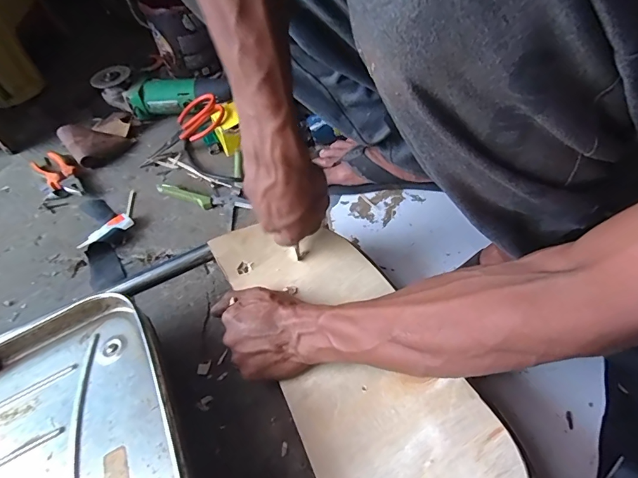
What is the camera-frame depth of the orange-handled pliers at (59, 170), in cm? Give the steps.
Edge pixels: (47, 151), (82, 195)
Physical size parallel to the image plane ≈ 9.5 cm
Size in pixels = √((82 - 47)² + (195 - 151)²) = 56 px
Focal length ≈ 410 px
Distance from the camera = focal length × physical size / size in pixels = 410 × 9.5 / 56 = 69.6 cm
